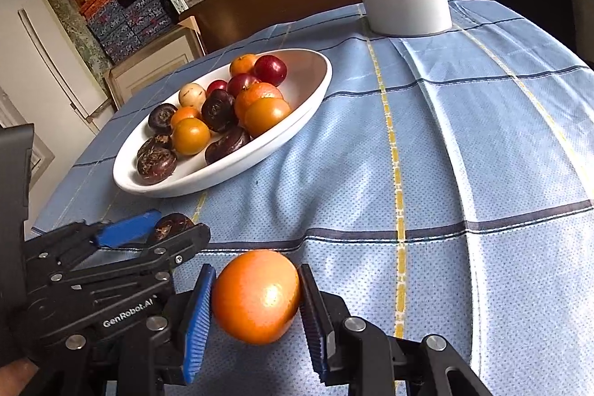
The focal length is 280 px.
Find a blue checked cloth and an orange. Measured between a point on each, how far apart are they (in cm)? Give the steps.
Blue checked cloth: at (493, 235), depth ~ 10.8 cm
Orange: at (256, 292), depth ~ 9.9 cm
Offset across the image ~ 12.9 cm
Depth offset = 10.8 - 9.9 = 0.9 cm
Distance = sqrt(offset across the image**2 + depth offset**2) = sqrt(12.9**2 + 0.9**2) = 12.9 cm
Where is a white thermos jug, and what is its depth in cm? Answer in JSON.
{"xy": [416, 7], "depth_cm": 25.9}
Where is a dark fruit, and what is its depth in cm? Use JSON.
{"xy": [218, 111], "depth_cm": 26.3}
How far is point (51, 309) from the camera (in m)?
0.089
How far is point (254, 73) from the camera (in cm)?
31.3
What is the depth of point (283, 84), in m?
0.301
